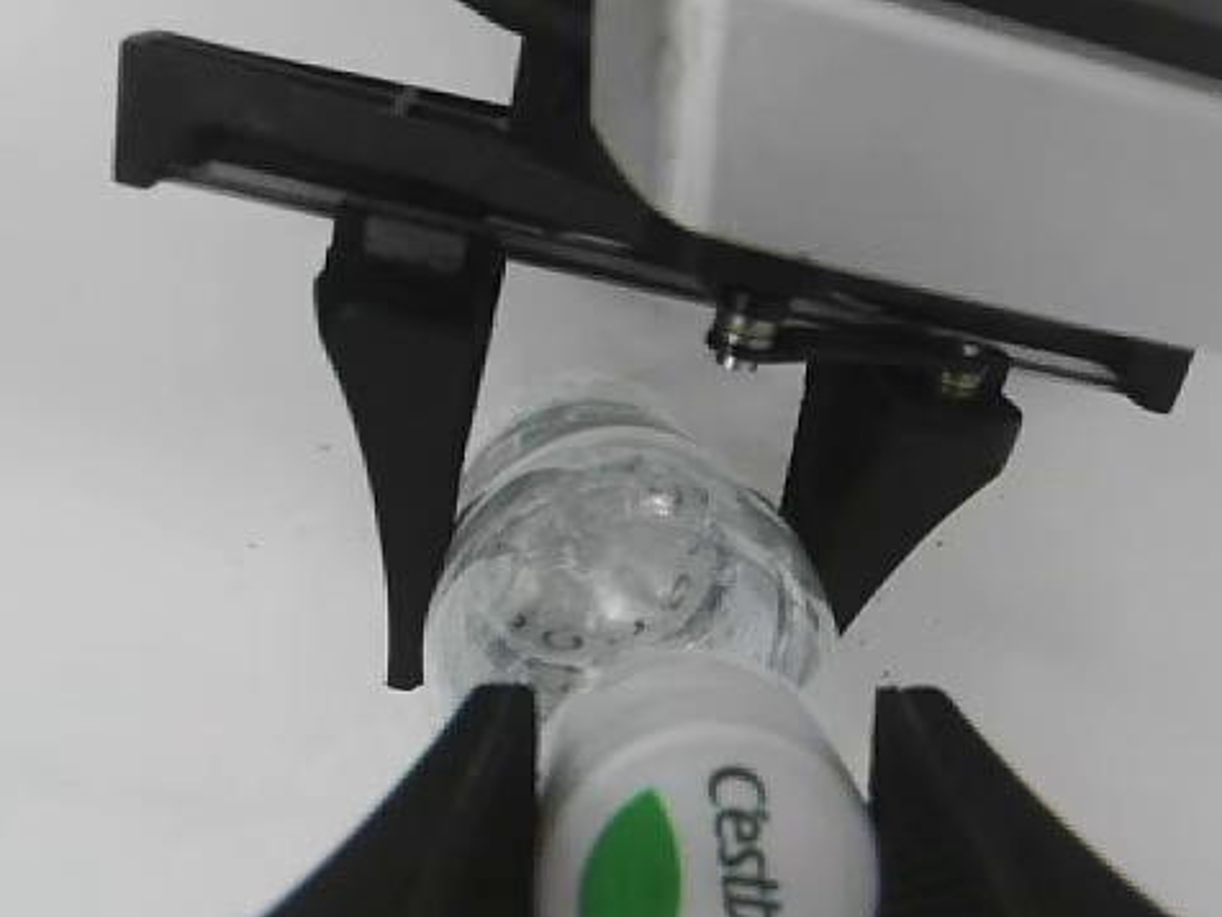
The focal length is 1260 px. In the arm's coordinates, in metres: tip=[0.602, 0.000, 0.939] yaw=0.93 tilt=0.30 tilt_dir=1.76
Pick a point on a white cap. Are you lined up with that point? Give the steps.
White cap: pixel (704, 859)
Going straight down, the gripper lands at: (710, 787)
Error right in the image ≈ -0.005 m
Error up in the image ≈ 0.001 m
Image right, in the arm's axes = (cos(yaw), sin(yaw)) = (cos(0.93), sin(0.93)) = (0.598, 0.802)
Image up, in the arm's axes = (-sin(yaw), cos(yaw)) = (-0.802, 0.598)
Move = error right * image right + error up * image up = -0.005 * (0.598, 0.802) + 0.001 * (-0.802, 0.598) = (-0.004, -0.003) m
New position = tip + move = (0.602, 0.000) + (-0.004, -0.003) = (0.598, -0.003) m
Length of the move = sqrt((-0.004)^2 + (-0.003)^2) = 0.005 m
Lined up (within 0.02 m)? 0.005 < 0.02, so yes
